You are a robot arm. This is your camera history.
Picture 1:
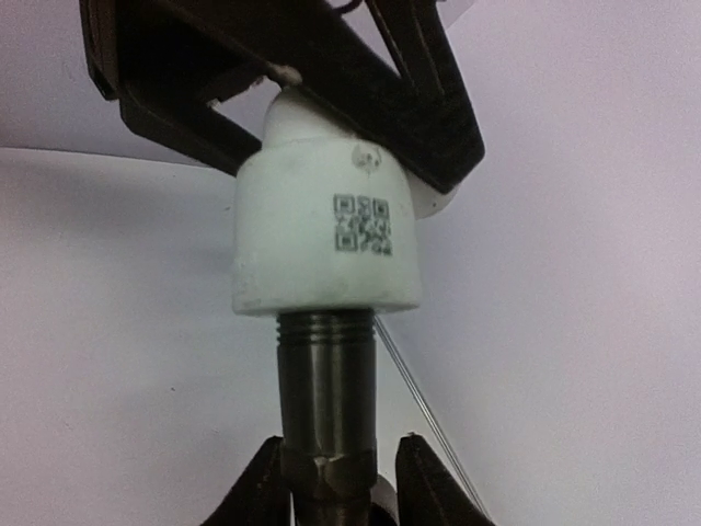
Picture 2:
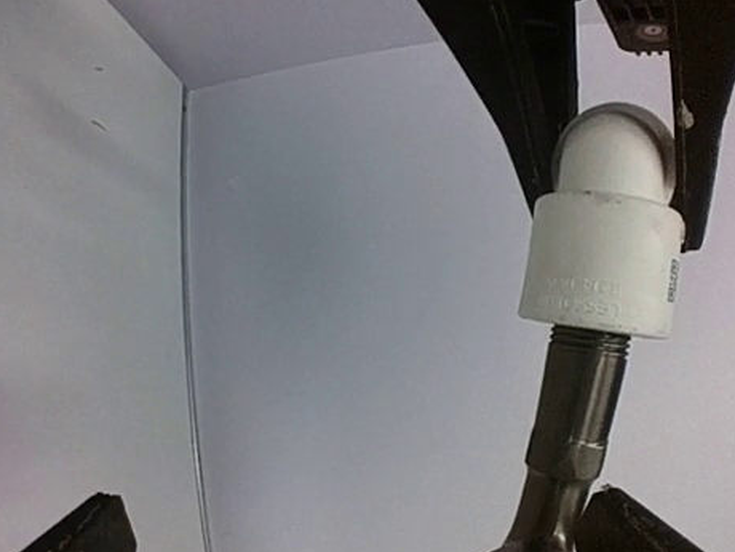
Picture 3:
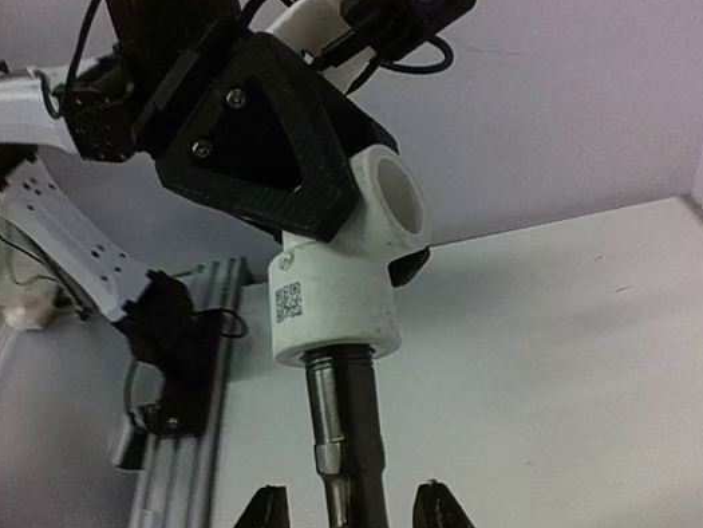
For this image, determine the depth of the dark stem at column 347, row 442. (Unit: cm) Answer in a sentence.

The depth of the dark stem at column 347, row 442 is 12 centimetres.

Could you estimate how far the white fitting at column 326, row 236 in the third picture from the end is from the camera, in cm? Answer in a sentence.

The white fitting at column 326, row 236 in the third picture from the end is at a depth of 6 centimetres.

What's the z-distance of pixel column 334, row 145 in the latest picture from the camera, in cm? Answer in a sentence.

The distance between the lens and pixel column 334, row 145 in the latest picture is 13 centimetres.

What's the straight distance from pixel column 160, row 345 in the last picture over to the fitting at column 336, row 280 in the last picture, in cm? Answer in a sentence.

Measured in 3D, the distance from pixel column 160, row 345 in the last picture to the fitting at column 336, row 280 in the last picture is 41 centimetres.

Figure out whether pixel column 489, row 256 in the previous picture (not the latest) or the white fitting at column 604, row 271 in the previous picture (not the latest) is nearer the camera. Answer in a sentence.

When the white fitting at column 604, row 271 in the previous picture (not the latest) and pixel column 489, row 256 in the previous picture (not the latest) are compared by distance to the camera, the closer is the white fitting at column 604, row 271 in the previous picture (not the latest).

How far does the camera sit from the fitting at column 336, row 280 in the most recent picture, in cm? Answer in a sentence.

Looking through the camera, the fitting at column 336, row 280 in the most recent picture is about 13 centimetres away.

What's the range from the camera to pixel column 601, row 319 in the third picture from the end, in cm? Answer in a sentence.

From where the picture was taken, pixel column 601, row 319 in the third picture from the end is about 46 centimetres away.

